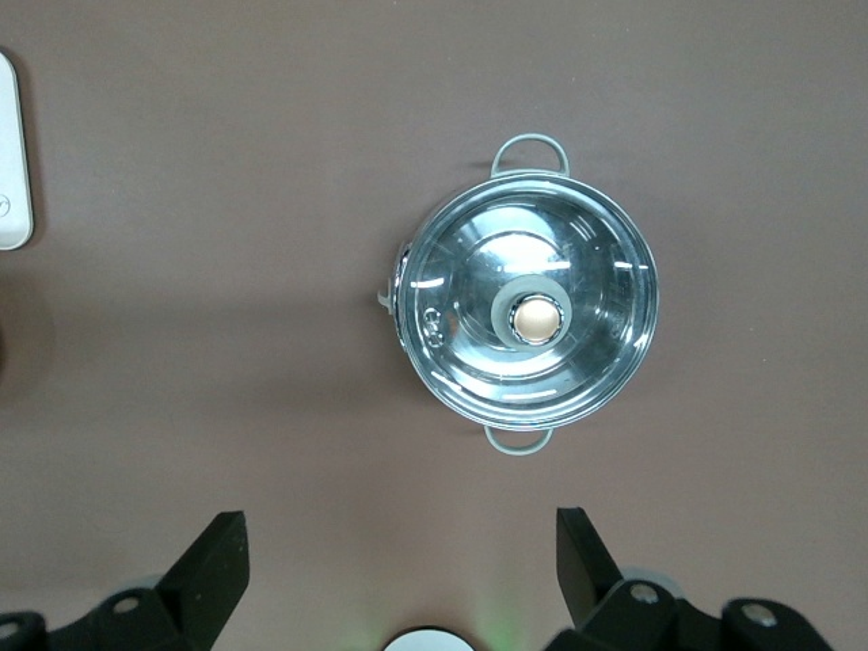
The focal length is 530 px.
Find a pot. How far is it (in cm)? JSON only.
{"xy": [529, 318], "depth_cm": 43.8}
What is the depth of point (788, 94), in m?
0.566
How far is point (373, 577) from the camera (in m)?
0.698
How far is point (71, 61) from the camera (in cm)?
57.0
